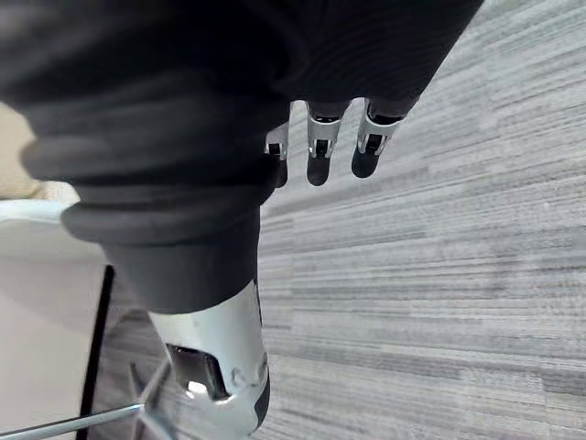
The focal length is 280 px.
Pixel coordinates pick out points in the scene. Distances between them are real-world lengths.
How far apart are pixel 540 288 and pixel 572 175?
0.174 metres

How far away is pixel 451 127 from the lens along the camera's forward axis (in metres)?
0.519

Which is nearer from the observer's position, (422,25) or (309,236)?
(422,25)

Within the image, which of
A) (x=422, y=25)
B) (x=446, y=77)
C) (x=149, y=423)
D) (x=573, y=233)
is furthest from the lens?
(x=149, y=423)

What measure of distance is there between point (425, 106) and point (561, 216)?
0.304m

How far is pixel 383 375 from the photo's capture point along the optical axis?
0.520 meters

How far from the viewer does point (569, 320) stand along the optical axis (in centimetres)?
38.0

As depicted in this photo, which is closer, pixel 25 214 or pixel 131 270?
pixel 131 270

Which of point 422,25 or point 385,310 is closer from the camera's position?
point 422,25

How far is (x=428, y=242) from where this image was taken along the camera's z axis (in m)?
0.510

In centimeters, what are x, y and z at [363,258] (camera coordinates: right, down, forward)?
(16.1, 6.0, 58.0)

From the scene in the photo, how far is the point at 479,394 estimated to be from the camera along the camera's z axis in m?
0.428

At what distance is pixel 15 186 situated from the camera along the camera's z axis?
91.0 centimetres

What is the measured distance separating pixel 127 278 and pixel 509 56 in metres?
0.674

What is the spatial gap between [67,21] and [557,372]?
1.892 feet

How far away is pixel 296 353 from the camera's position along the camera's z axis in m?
0.645

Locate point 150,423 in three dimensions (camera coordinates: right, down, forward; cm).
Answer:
(-44.1, 62.4, 88.5)

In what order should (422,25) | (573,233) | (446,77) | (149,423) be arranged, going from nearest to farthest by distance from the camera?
(422,25), (573,233), (446,77), (149,423)

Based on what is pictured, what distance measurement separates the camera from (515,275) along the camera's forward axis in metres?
0.428

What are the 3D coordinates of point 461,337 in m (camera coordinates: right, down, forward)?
(0.287, 0.177, 0.457)

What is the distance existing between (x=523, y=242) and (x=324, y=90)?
51.0 centimetres

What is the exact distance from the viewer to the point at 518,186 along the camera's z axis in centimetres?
44.3

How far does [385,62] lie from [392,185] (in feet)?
1.802
